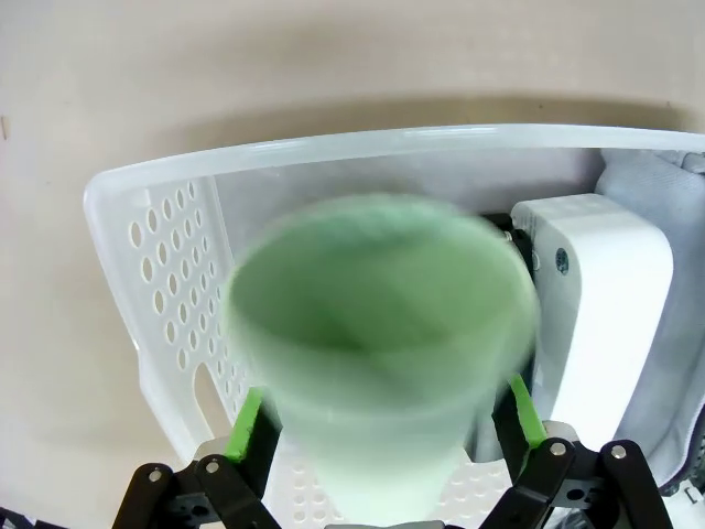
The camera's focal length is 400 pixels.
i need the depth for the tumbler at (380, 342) 13.3 cm
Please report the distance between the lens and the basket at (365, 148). 9.3 cm
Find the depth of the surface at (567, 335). 13.2 cm
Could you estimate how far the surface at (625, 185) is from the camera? 14.5 cm
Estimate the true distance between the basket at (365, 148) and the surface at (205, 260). 9.4 cm
